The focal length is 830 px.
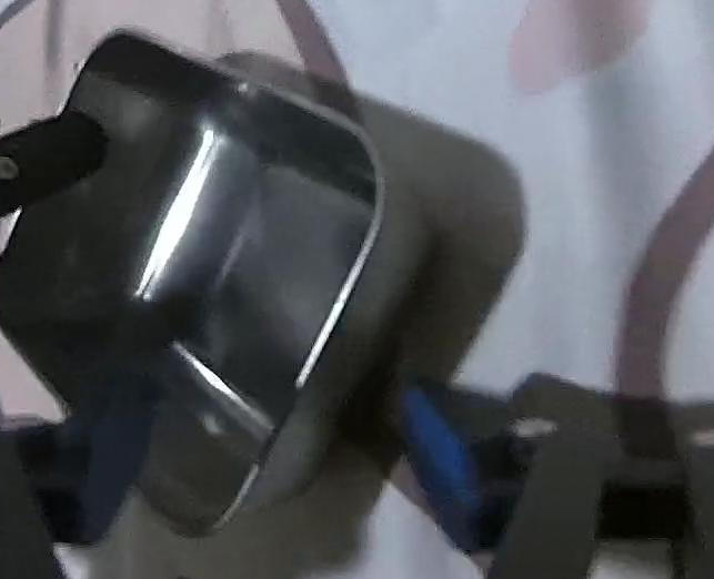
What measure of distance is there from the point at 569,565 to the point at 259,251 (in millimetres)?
153

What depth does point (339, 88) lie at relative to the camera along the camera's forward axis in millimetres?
239

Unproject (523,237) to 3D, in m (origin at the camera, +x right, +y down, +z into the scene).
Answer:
(0.040, -0.012, 0.196)

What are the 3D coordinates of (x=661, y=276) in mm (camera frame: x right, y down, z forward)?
(67, -2, 174)

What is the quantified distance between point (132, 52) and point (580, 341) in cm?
13.4

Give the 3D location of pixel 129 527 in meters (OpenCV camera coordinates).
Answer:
(-0.075, 0.081, 0.263)

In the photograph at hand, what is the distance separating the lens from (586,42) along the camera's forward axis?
0.192 meters

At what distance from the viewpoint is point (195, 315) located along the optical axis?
21.9 centimetres

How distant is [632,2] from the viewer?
0.186 meters

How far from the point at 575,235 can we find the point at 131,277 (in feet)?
0.382

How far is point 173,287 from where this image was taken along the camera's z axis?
0.219m

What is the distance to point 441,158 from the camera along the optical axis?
0.214 meters

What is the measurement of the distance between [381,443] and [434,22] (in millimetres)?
115

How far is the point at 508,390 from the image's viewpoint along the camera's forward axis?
0.192 metres

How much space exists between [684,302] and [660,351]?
0.038 feet

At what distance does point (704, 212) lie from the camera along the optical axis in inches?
6.67

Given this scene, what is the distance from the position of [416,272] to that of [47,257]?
0.100 m

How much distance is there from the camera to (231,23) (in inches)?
10.74
